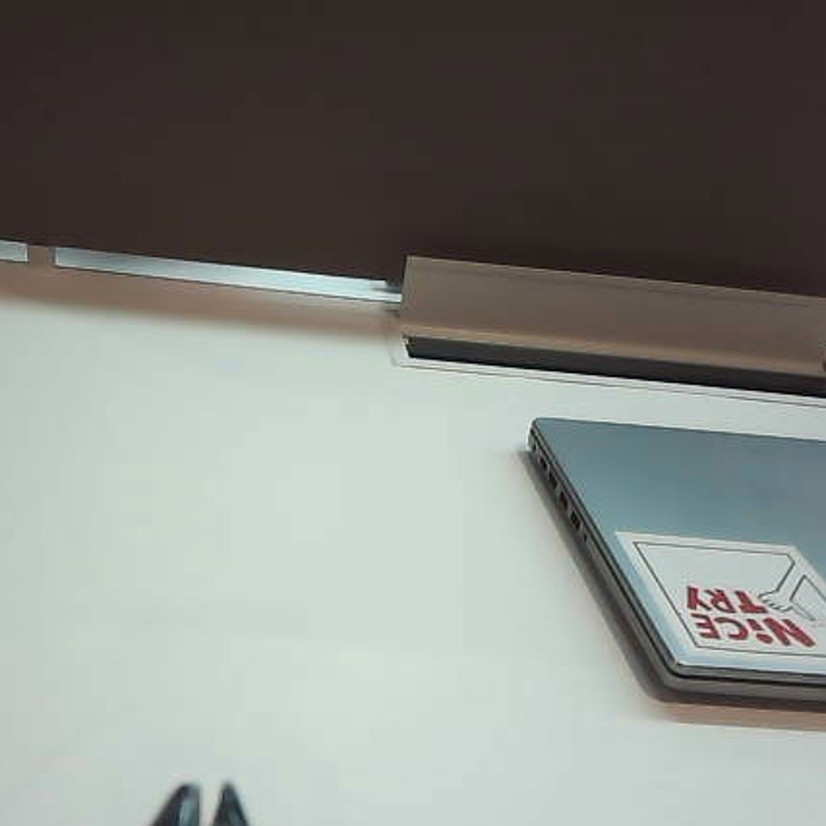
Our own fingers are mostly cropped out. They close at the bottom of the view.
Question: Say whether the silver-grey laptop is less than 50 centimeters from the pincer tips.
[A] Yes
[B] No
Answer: [A]

